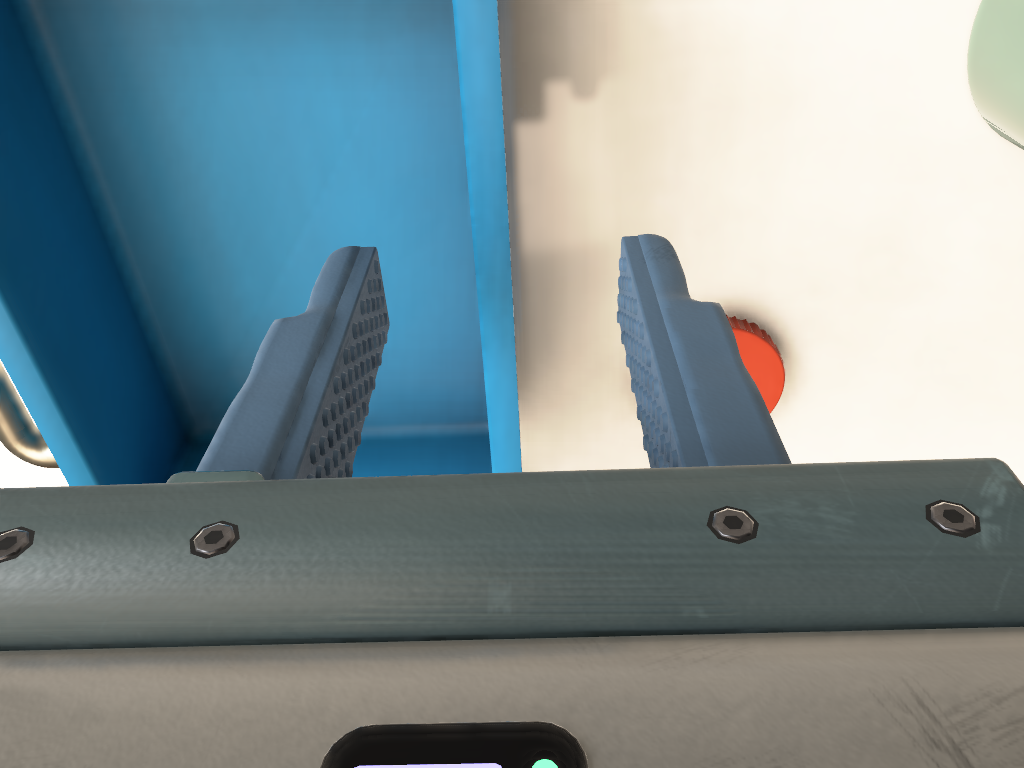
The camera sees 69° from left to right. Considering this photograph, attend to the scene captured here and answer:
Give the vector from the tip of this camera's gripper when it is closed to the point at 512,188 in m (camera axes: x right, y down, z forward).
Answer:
(0.003, -0.041, 0.078)

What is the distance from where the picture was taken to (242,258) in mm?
246

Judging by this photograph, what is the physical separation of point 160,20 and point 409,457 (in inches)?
6.21

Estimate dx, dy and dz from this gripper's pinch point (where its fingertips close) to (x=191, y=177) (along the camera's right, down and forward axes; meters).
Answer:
(-0.097, -0.041, 0.067)

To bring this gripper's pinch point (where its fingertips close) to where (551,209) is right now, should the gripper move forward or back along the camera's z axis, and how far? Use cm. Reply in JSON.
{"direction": "forward", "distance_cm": 8.2}

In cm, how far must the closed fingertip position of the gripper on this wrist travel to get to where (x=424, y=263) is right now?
9.0

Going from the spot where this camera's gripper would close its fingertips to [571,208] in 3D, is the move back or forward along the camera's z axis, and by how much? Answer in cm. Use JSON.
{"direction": "forward", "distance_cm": 8.2}

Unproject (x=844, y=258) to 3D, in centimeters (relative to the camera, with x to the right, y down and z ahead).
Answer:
(11.3, -4.3, 25.4)

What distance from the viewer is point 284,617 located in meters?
0.065

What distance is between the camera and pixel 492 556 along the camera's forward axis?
0.070m

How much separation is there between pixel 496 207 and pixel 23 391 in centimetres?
14.4

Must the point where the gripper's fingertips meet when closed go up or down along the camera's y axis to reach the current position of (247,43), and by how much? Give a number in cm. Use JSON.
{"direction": "up", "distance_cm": 7.2}

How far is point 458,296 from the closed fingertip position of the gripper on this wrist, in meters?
0.093

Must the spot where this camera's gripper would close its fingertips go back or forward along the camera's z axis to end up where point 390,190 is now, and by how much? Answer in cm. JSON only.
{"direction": "forward", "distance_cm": 6.9}

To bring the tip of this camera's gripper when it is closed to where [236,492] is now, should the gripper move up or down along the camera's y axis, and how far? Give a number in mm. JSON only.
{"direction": "down", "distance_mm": 34}

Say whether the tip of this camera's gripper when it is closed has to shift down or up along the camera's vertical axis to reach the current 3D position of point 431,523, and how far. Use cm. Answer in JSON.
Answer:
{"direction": "down", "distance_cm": 3.6}

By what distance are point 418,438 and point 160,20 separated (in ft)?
0.518

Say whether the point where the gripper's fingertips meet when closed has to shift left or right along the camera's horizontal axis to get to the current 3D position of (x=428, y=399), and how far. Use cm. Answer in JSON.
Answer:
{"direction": "left", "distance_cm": 2.9}

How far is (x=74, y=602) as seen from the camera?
0.068 meters

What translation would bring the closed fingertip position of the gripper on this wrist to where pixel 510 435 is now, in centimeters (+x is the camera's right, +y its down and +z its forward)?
(0.2, 3.7, 5.4)
